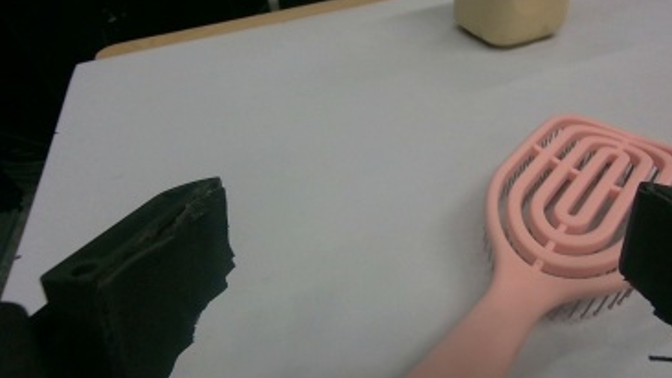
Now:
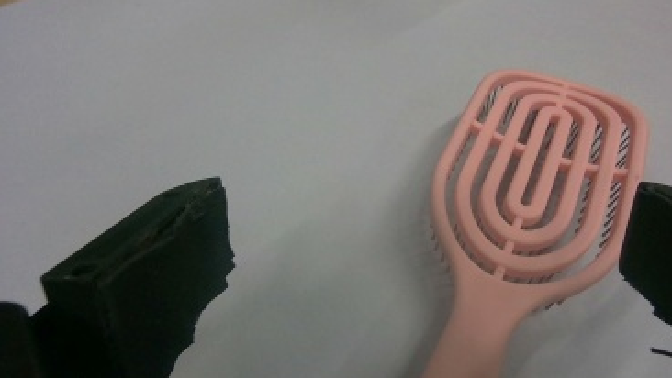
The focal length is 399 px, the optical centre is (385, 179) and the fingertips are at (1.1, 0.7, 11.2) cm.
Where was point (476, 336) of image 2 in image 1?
[502, 311]
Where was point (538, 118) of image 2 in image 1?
[596, 154]
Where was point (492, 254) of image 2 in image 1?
[534, 249]
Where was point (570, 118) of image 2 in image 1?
[627, 158]
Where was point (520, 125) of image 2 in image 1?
[577, 156]
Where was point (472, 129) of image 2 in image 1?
[532, 151]
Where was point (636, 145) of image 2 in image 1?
out of view
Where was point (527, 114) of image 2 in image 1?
[586, 150]
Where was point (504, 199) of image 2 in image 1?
[552, 208]
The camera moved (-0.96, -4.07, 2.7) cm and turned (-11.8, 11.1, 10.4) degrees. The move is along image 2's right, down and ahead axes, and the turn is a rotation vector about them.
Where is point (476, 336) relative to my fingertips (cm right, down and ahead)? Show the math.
Match in image 1: (502, 311)
Lens distortion: small
With the camera's turn undone = (502, 311) rotated by (11.8, -11.1, -10.4) degrees = (432, 207)
Parallax in y = 207 − 336 = -129 px
Pixels from centre = 207 − 179 = 28 px
Depth = (focal length × move down − pixels from centre × move ahead) / parallax = (399 × (-4.07) − 28 × 2.7) / (-129) = (-1623.93 − 75.6) / (-129) = -1699.53 / (-129) = 13.2 cm
Right of the camera = (x − centre x) × depth / focal length = (476 − 385) × 13.2 / 399 = 3.0 cm
Down from the camera = (y − centre y) × depth / focal length = (336 − 179) × 13.2 / 399 = 5.2 cm
From the fingertips = (right, down, depth) − fingertips = (3.0, 5.2, 13.2) − (1.1, 0.7, 11.2) = (1.9, 4.5, 2.0) cm
Between the fingers? no
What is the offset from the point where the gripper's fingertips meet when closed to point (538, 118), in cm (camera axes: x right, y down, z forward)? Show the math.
Match in image 1: (596, 154)
Lens distortion: small
With the camera's turn undone = (596, 154) rotated by (11.8, -11.1, -10.4) degrees = (497, 45)
Parallax in y = 45 − 118 = -73 px
Pixels from centre = 45 − 179 = -134 px
Depth = (focal length × move down − pixels from centre × move ahead) / parallax = (399 × (-4.07) − (-134) × 2.7) / (-73) = (-1623.93 − (-361.8)) / (-73) = -1262.13 / (-73) = 17.3 cm
Right of the camera = (x − centre x) × depth / focal length = (538 − 385) × 17.3 / 399 = 6.6 cm
Down from the camera = (y − centre y) × depth / focal length = (118 − 179) × 17.3 / 399 = -2.6 cm
From the fingertips = (right, down, depth) − fingertips = (6.6, -2.6, 17.3) − (1.1, 0.7, 11.2) = (5.5, -3.3, 6.1) cm
Between the fingers? no
